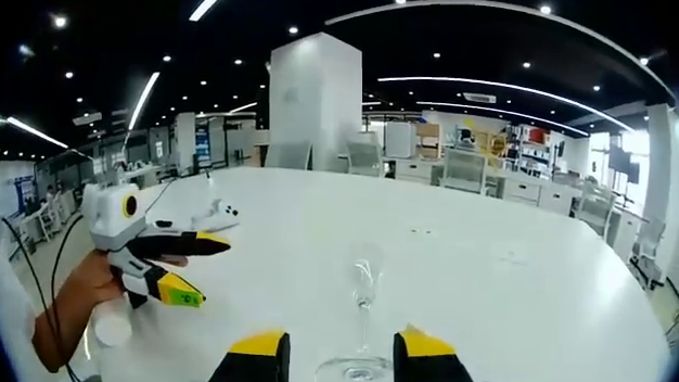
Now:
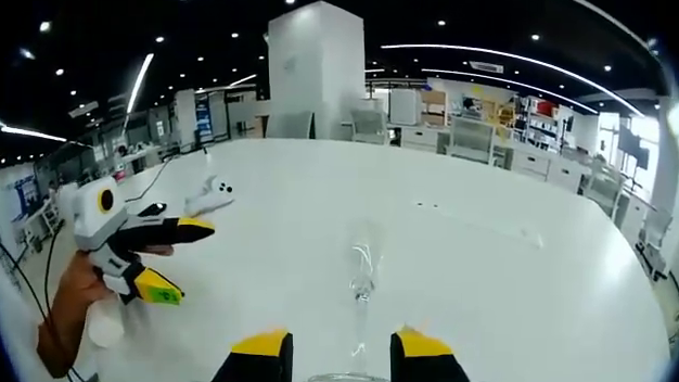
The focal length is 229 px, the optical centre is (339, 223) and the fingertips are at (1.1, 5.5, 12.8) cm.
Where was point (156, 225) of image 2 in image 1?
[174, 236]
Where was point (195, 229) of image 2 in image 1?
[212, 244]
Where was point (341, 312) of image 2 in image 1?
[342, 321]
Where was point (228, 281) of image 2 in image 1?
[238, 293]
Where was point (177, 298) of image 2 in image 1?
[198, 302]
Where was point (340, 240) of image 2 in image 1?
[340, 261]
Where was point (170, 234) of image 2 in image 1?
[187, 247]
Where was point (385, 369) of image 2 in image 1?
[388, 368]
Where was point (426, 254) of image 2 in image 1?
[421, 272]
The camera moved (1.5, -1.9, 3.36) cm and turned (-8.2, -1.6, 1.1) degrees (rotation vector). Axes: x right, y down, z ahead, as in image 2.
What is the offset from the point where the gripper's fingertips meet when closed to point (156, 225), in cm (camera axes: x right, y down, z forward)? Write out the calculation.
In image 1: (174, 236)
Lens distortion: too large to triangulate
Estimated depth: about 22.2 cm
Right of the camera: about -23.0 cm
Down from the camera: about 0.3 cm
From the fingertips = (right, down, depth) - fingertips = (-23.0, 0.3, 22.2) - (1.1, 5.5, 12.8) = (-24.1, -5.2, 9.4) cm
Between the fingers? no
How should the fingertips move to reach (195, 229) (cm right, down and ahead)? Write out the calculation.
In image 1: (212, 244)
Lens distortion: too large to triangulate
Estimated depth: about 24.5 cm
Right of the camera: about -17.8 cm
Down from the camera: about 0.8 cm
From the fingertips = (right, down, depth) - fingertips = (-17.8, 0.8, 24.5) - (1.1, 5.5, 12.8) = (-18.9, -4.7, 11.7) cm
Between the fingers? no
